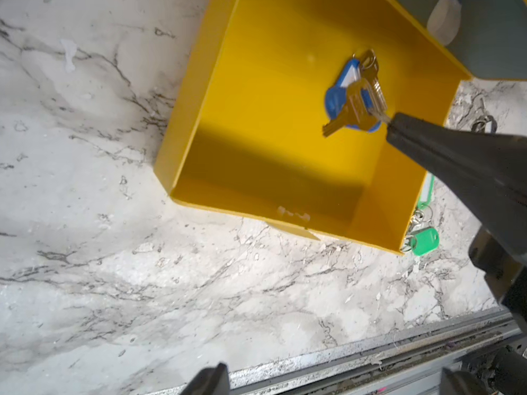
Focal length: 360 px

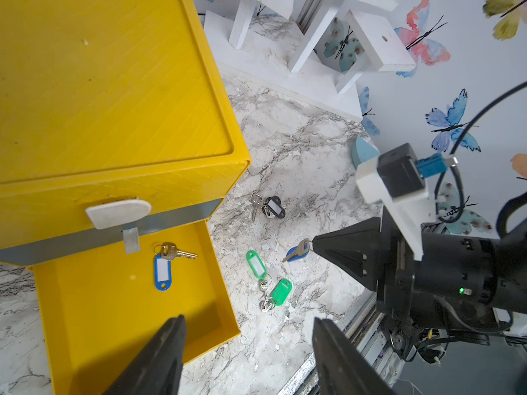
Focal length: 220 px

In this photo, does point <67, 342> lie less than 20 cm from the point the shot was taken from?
No

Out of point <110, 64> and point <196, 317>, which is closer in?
Point <110, 64>

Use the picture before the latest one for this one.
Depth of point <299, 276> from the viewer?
31.4 cm

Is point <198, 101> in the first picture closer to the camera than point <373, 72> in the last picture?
Yes

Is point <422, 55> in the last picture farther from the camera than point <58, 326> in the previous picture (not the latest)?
Yes

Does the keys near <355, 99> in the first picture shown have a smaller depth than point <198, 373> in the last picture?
Yes

